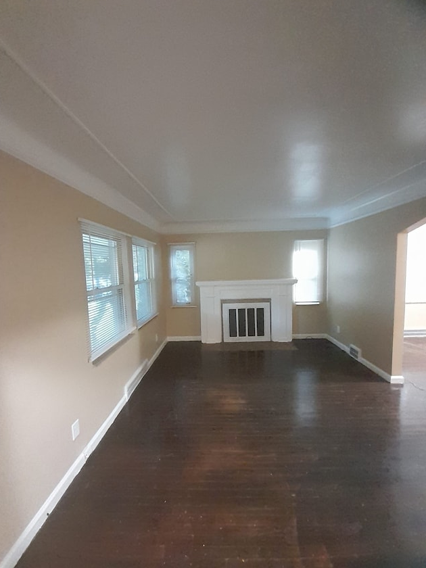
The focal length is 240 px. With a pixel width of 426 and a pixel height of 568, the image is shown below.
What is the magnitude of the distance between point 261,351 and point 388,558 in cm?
307

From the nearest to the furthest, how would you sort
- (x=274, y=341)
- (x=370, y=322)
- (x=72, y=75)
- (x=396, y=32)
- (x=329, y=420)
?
1. (x=396, y=32)
2. (x=72, y=75)
3. (x=329, y=420)
4. (x=370, y=322)
5. (x=274, y=341)

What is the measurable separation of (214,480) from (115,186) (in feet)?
8.91

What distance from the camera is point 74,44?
2.93 feet

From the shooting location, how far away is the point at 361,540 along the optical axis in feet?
4.42

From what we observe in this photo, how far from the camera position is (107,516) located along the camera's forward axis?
4.97 ft

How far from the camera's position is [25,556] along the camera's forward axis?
1.33m

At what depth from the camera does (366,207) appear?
342 cm

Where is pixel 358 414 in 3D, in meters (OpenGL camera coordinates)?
(1.48, -1.33, -2.46)

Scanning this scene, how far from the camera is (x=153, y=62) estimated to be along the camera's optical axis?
0.98 metres

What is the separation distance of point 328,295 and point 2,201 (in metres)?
4.97

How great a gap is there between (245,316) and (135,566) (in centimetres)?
383

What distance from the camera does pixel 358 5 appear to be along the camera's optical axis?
0.79m

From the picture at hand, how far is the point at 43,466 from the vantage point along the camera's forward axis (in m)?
1.52

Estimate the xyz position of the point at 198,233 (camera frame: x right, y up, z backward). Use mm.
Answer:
(-293, 1026, -4902)

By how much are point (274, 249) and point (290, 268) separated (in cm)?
49

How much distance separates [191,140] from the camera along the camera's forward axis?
162cm

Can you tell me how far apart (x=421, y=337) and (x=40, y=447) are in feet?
20.5

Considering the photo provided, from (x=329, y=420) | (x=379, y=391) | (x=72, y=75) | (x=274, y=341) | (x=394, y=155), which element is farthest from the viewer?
(x=274, y=341)

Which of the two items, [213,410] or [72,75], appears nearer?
[72,75]

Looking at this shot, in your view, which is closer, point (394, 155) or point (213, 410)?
point (394, 155)

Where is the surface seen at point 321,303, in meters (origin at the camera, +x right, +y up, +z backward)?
(2.21, -0.39, -4.91)

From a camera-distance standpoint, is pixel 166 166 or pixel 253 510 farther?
pixel 166 166
